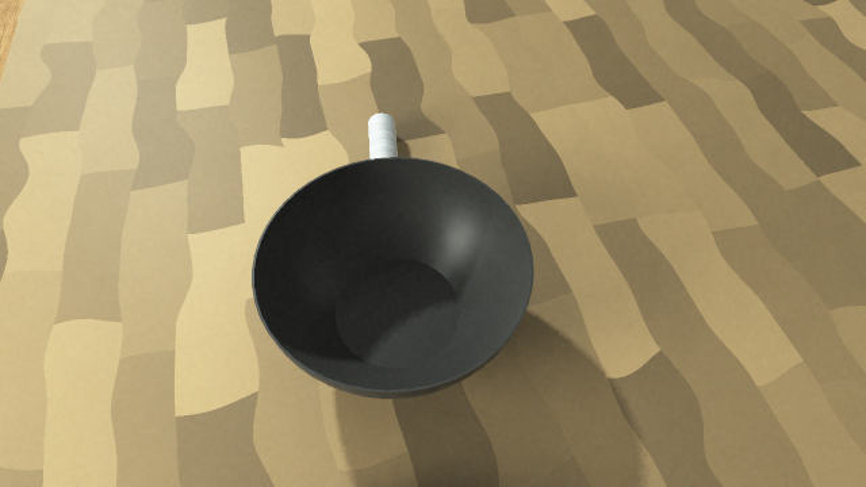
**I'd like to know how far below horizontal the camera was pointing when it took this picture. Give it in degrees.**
Around 54°.

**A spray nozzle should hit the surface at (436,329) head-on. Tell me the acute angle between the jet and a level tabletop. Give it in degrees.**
Around 90°.

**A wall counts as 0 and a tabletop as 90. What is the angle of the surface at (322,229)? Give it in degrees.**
Around 32°.

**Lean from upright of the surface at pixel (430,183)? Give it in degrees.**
Around 18°.

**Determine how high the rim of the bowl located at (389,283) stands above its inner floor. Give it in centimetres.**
Around 5.1 centimeters.

